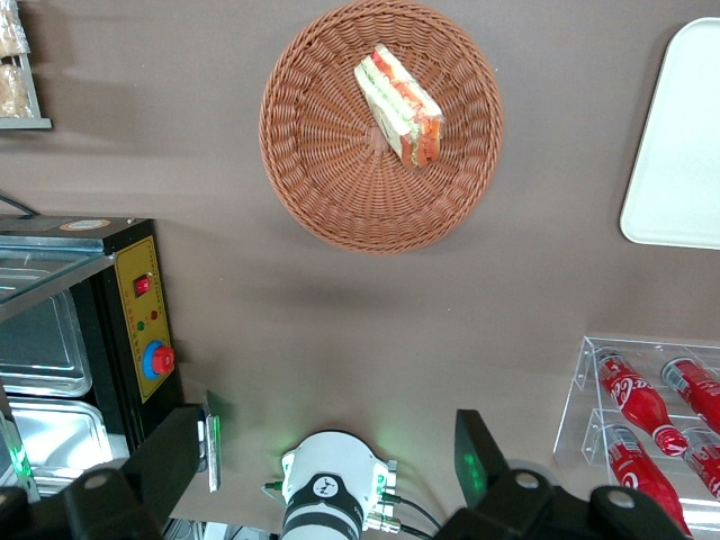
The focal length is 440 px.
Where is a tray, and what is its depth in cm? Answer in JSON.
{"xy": [678, 147], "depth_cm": 54.7}
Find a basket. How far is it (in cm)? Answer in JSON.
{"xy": [326, 135], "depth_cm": 57.4}
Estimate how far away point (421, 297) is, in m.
0.66
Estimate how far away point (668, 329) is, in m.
0.64
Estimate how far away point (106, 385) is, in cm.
60.6
